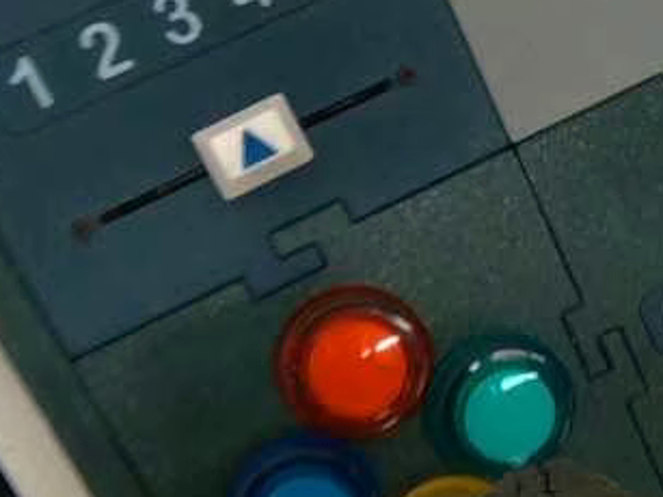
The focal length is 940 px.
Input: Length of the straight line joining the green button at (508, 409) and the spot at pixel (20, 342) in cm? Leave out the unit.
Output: 9.7
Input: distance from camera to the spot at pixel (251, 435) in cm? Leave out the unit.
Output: 19.6
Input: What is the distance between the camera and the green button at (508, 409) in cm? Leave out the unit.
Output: 18.9
